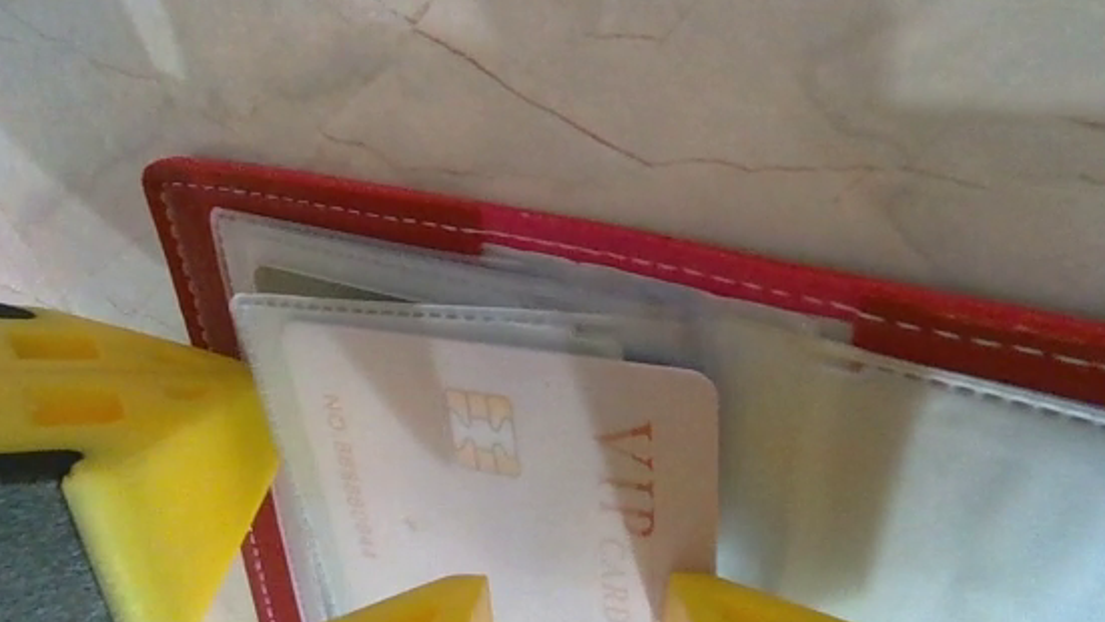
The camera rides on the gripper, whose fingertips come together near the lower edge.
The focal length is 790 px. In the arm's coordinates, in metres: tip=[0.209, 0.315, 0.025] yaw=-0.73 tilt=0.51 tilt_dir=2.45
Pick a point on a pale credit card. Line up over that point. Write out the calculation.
Pale credit card: at (554, 474)
Spot straight below the gripper: (604, 574)
Offset right in the image ≈ -0.006 m
Offset up in the image ≈ 0.013 m
Image right, in the arm's axes = (cos(yaw), sin(yaw)) = (cos(-0.73), sin(-0.73)) = (0.745, -0.667)
Image up, in the arm's axes = (-sin(yaw), cos(yaw)) = (0.667, 0.745)
Move = offset right × image right + offset up × image up = -0.006 × (0.745, -0.667) + 0.013 × (0.667, 0.745) = (0.004, 0.014) m
Goal = tip + move = (0.209, 0.315) + (0.004, 0.014) = (0.213, 0.329) m
Distance to move = √(0.004² + 0.014²) = 0.015 m
Lined up already (within 0.02 m)? 0.015 < 0.02, so yes
